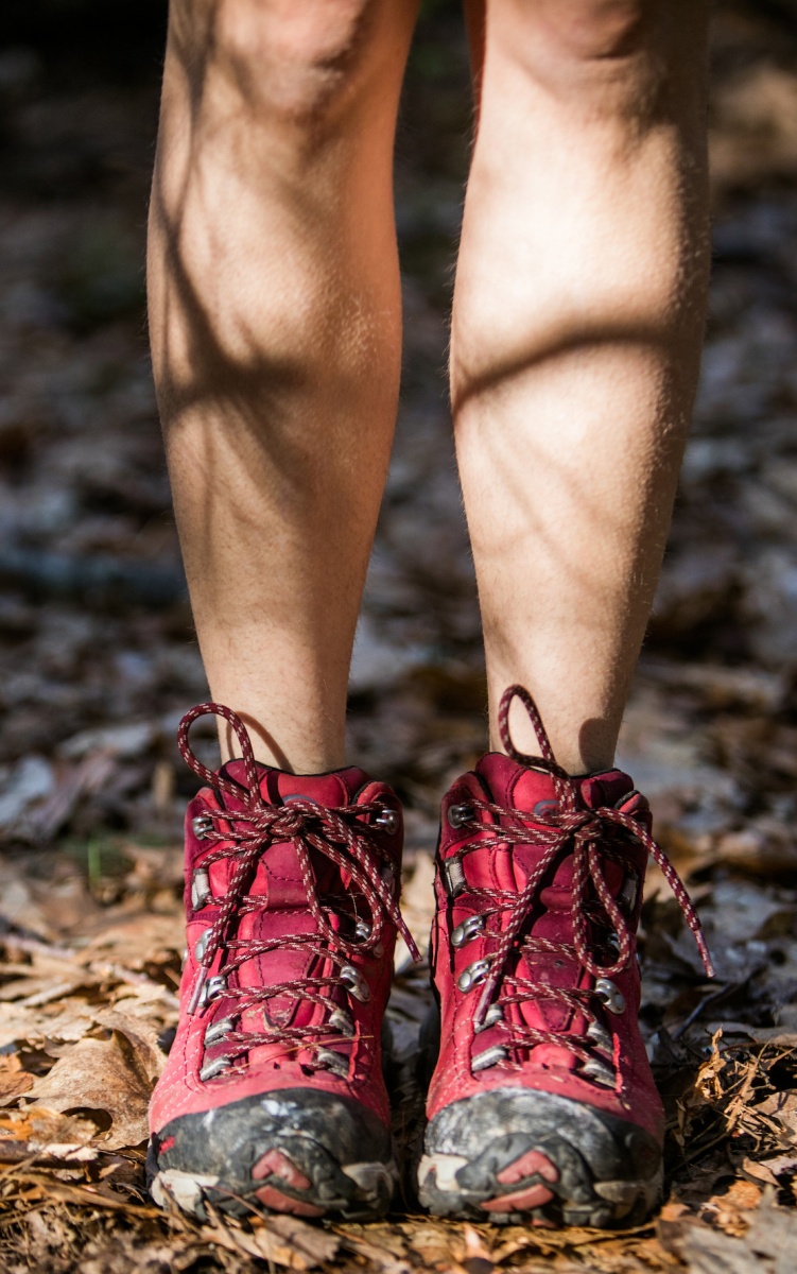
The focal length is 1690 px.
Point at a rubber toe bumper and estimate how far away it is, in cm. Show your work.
Pixel: (275, 1157)
Endpoints: (148, 1159), (393, 1157)
Apparent size = √((393 - 148)² + (1159 - 1157)²) = 245 px
Physical size ≈ 10.0 cm
Depth = focal length × physical size / apparent size = 1690 × 10.0 / 245 = 69.0 cm
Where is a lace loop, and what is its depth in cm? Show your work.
Pixel: (584, 854)
Endpoints: (517, 686), (604, 976)
Apparent size = √((604 - 517)² + (976 - 686)²) = 303 px
Physical size ≈ 13.5 cm
Depth = focal length × physical size / apparent size = 1690 × 13.5 / 303 = 75.3 cm
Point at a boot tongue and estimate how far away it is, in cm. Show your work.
Pixel: (289, 885)
Endpoints: (276, 1018), (299, 776)
Apparent size = √((299 - 276)² + (1018 - 776)²) = 243 px
Physical size ≈ 10.9 cm
Depth = focal length × physical size / apparent size = 1690 × 10.9 / 243 = 75.8 cm
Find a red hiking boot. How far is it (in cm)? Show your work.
Pixel: (541, 995)
Endpoints: (522, 689), (541, 1221)
Apparent size = √((541 - 522)² + (1221 - 689)²) = 532 px
Physical size ≈ 23.2 cm
Depth = focal length × physical size / apparent size = 1690 × 23.2 / 532 = 73.7 cm
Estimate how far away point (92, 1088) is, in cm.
78.2
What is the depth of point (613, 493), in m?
0.761
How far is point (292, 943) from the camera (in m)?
0.750
